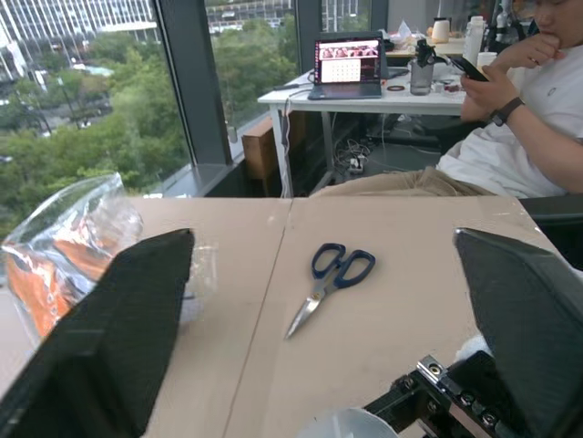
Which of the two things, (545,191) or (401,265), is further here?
(545,191)

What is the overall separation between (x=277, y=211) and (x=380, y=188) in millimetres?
469

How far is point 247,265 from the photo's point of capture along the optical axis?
1.673ft

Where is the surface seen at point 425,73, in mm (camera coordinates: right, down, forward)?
(513, -565, 1375)

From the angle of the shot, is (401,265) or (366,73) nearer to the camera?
(401,265)

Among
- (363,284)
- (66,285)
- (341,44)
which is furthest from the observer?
(341,44)

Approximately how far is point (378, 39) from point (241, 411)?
156.7cm

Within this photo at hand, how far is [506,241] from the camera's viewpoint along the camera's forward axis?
8.5cm

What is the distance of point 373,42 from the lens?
152.2cm

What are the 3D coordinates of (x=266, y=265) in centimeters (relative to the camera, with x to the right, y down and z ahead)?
(-3.7, 6.4, 50.6)

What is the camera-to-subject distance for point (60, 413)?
55 mm

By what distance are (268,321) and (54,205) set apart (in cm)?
28.8

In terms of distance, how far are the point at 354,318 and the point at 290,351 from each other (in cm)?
8.5

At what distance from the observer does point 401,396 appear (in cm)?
19.2

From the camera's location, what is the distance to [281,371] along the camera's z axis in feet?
1.19

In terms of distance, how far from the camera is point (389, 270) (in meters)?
0.47

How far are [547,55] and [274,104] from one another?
3.162ft

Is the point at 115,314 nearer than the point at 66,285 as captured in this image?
Yes

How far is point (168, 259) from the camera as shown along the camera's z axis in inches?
3.25

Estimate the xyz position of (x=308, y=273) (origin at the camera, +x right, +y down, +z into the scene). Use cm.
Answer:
(2.1, 7.1, 48.5)

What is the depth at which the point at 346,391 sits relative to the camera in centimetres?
33.8

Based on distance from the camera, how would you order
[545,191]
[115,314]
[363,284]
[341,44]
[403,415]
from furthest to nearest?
[341,44]
[545,191]
[363,284]
[403,415]
[115,314]
